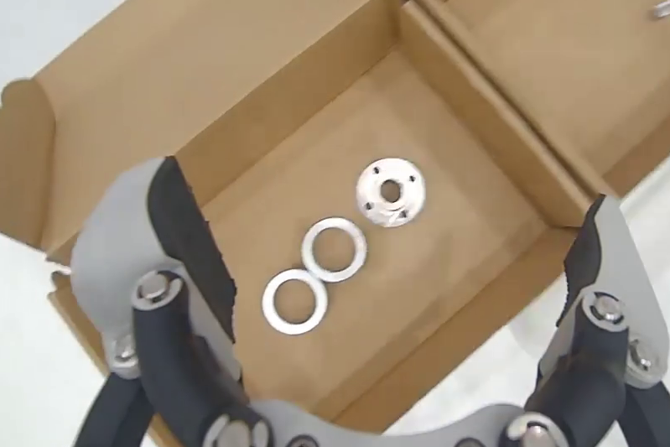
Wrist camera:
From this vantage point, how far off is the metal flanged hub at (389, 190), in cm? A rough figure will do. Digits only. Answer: 33
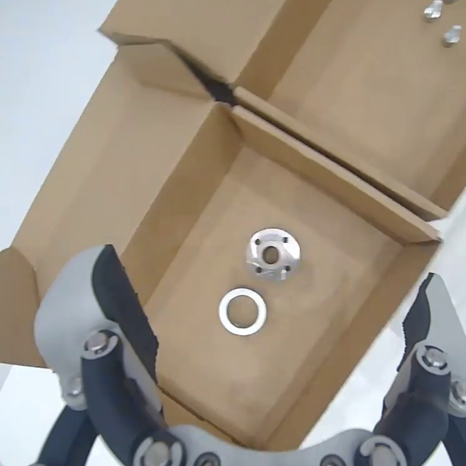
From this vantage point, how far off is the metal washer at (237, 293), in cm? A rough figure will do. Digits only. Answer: 32
